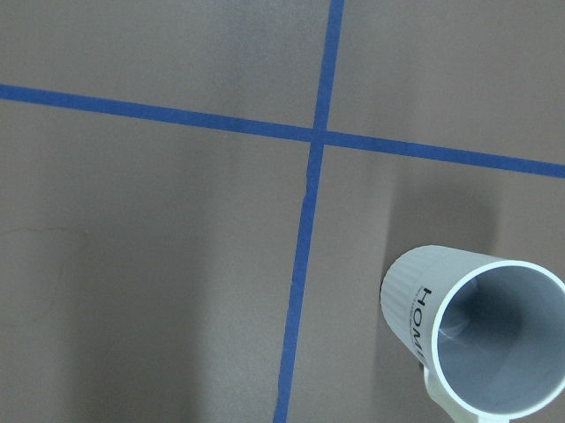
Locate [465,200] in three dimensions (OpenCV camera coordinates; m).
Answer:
(0.135, -0.007, 0.302)

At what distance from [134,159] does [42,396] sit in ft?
0.589

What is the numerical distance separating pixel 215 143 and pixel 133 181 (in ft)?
0.208

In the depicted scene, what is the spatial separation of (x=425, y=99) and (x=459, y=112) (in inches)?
1.07

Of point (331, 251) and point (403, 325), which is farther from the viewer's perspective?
point (331, 251)

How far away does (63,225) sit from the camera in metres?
0.283

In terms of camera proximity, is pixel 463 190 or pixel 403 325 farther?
pixel 463 190

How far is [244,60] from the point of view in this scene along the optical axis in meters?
0.288

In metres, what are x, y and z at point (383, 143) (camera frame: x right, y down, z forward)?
(0.073, -0.049, 0.296)

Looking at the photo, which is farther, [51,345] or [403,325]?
[51,345]

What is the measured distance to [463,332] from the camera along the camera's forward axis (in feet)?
0.962

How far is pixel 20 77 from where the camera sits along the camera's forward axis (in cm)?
27.7

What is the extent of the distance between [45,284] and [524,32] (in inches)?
15.37

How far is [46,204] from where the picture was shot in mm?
282

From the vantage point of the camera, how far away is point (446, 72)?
298 mm

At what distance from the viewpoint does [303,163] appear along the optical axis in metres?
0.293

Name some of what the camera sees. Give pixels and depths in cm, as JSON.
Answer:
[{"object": "cup", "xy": [477, 339], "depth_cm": 28.1}]

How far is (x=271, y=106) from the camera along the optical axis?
290 millimetres
